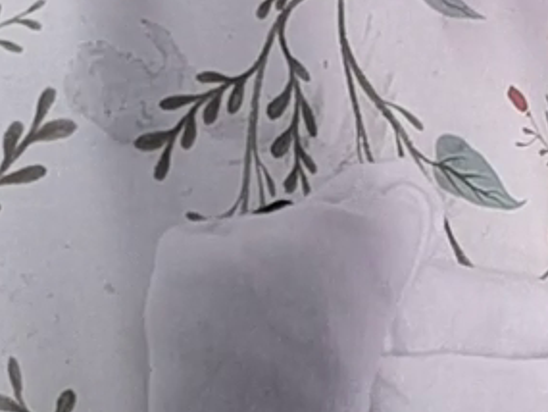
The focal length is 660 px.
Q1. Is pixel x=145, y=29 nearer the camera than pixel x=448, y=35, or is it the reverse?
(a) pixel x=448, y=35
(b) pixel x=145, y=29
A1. b

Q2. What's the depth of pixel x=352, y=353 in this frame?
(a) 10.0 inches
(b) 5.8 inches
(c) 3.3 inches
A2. c

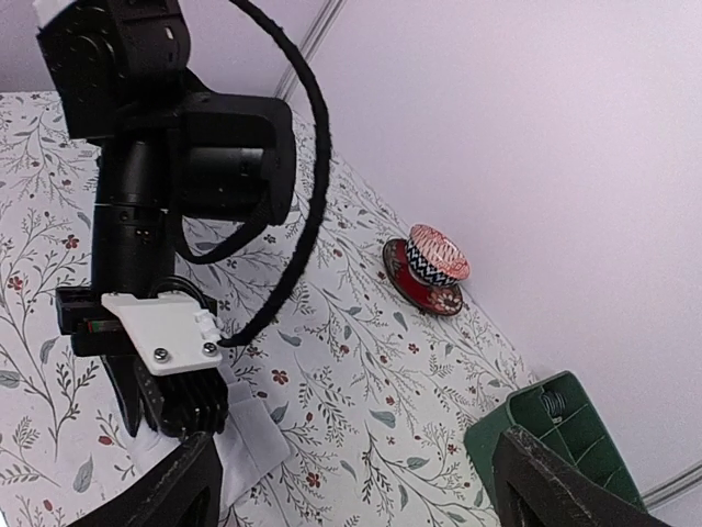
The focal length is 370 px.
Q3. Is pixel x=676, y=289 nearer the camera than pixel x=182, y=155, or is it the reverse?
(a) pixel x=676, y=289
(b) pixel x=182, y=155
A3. b

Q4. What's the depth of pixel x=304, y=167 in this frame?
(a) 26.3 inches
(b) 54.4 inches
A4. a

